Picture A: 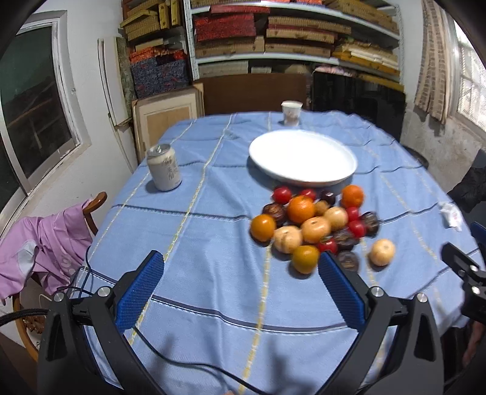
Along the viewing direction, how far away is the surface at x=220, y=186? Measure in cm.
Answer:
approx. 38.0 centimetres
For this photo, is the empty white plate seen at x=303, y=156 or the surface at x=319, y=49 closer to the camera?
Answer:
the empty white plate seen at x=303, y=156
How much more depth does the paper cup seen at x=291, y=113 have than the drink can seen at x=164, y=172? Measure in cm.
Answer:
approx. 23.1 centimetres
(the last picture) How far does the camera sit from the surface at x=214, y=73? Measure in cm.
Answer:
approx. 124.7 centimetres
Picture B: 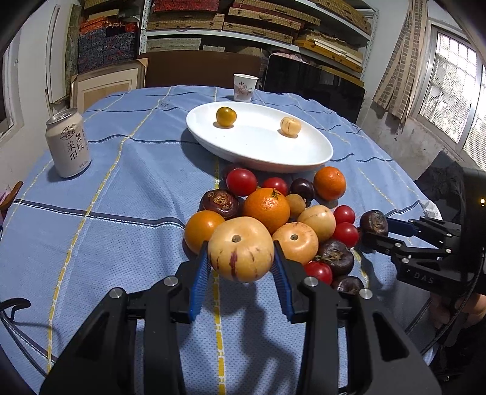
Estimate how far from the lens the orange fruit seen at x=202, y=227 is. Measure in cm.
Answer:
approx. 13.9 centimetres
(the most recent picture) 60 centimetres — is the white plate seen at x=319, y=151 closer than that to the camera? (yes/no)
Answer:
yes
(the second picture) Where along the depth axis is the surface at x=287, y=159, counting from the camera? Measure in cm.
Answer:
approx. 28.6 centimetres
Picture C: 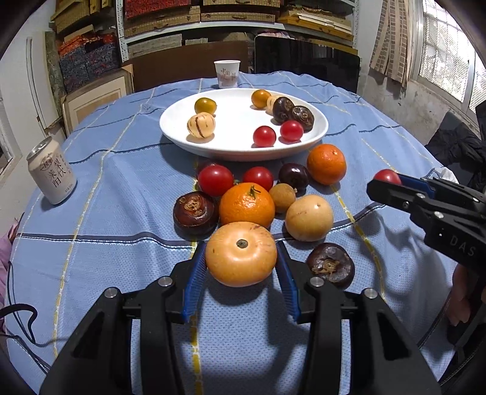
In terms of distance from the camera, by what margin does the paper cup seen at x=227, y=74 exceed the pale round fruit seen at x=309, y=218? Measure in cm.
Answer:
approx. 28.6 centimetres
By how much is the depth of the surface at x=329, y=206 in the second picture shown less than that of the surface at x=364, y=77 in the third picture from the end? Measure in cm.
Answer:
83.2 centimetres
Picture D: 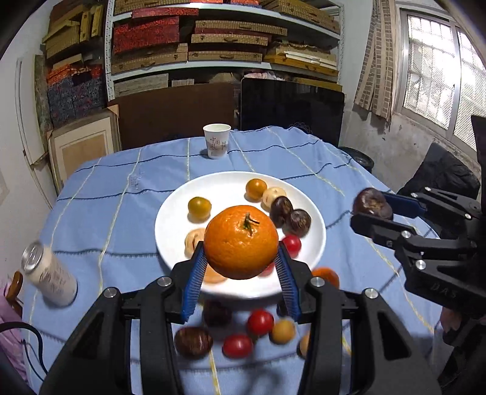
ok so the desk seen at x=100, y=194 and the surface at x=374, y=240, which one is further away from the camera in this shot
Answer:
the desk seen at x=100, y=194
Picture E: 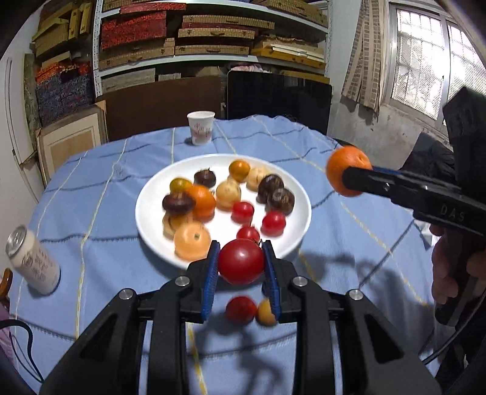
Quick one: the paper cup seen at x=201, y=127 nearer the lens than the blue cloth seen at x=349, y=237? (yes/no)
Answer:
no
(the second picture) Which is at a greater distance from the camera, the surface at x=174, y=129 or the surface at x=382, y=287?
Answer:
the surface at x=174, y=129
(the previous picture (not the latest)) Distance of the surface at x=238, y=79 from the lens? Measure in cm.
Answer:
approx. 120.7 centimetres
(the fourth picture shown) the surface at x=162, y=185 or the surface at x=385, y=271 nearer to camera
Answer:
the surface at x=385, y=271
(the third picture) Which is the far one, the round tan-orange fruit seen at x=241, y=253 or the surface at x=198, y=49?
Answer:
the surface at x=198, y=49
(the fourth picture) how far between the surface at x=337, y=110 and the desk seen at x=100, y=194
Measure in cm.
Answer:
approx. 181.1 centimetres
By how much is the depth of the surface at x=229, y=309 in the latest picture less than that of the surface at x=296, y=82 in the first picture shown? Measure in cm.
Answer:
105.0 centimetres
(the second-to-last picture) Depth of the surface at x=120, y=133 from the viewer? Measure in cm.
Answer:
approx. 103.1 centimetres
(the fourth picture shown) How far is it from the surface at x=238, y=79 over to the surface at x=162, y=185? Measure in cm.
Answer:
approx. 121.1 centimetres
